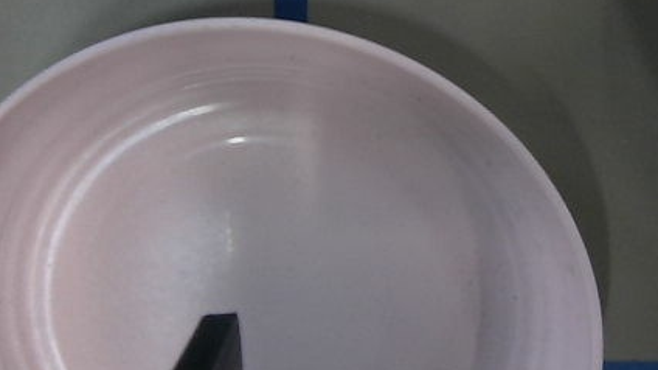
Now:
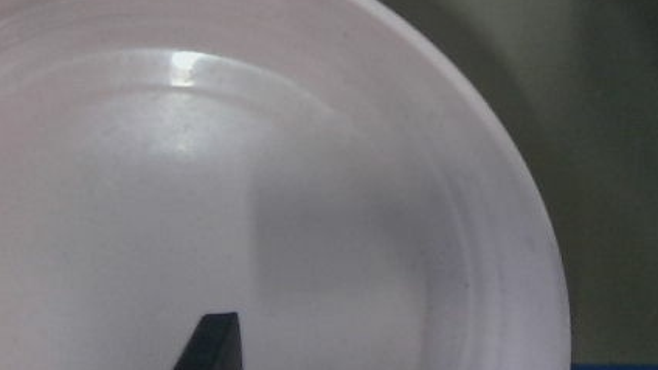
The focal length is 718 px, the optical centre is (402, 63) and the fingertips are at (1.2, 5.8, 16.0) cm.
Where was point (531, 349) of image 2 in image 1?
[574, 351]
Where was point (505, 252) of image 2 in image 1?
[548, 272]
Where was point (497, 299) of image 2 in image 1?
[541, 310]
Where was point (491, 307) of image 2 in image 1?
[535, 316]
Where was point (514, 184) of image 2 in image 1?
[555, 217]
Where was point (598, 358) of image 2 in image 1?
[627, 355]
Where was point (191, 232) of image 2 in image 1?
[288, 255]
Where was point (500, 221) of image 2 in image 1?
[544, 247]
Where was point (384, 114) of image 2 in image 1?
[448, 161]
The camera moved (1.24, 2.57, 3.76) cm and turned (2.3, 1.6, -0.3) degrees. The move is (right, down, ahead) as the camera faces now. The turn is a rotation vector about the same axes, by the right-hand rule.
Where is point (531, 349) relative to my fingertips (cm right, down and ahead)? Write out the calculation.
Match in image 1: (574, 351)
Lens distortion: small
Without the rotation = (574, 351) rotated by (-2.3, -1.6, 0.3) degrees = (554, 384)
Parallax in y = 384 - 349 = 35 px
Pixels from centre = 384 - 63 = 321 px
Depth = (focal length · move down - pixels from centre · move ahead) / parallax = (718 · 2.57 - 321 · 3.76) / 35 = (1845.26 - 1206.96) / 35 = 638.3 / 35 = 18.2 cm
Right of the camera = (x - centre x) · depth / focal length = (531 - 402) · 18.2 / 718 = 3.3 cm
Down from the camera = (y - centre y) · depth / focal length = (349 - 63) · 18.2 / 718 = 7.2 cm
Offset = (right, down, depth) - fingertips = (3.3, 7.2, 18.2) - (1.2, 5.8, 16.0) = (2.1, 1.4, 2.2) cm
Between the fingers? no
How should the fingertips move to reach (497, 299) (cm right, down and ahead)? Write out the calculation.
Match in image 1: (541, 310)
Lens distortion: small
Without the rotation = (541, 310) rotated by (-2.3, -1.6, 0.3) degrees = (521, 342)
Parallax in y = 342 - 299 = 43 px
Pixels from centre = 342 - 63 = 279 px
Depth = (focal length · move down - pixels from centre · move ahead) / parallax = (718 · 2.57 - 279 · 3.76) / 43 = (1845.26 - 1049.04) / 43 = 796.22 / 43 = 18.5 cm
Right of the camera = (x - centre x) · depth / focal length = (497 - 402) · 18.5 / 718 = 2.4 cm
Down from the camera = (y - centre y) · depth / focal length = (299 - 63) · 18.5 / 718 = 6.1 cm
Offset = (right, down, depth) - fingertips = (2.4, 6.1, 18.5) - (1.2, 5.8, 16.0) = (1.2, 0.3, 2.5) cm
Between the fingers? no
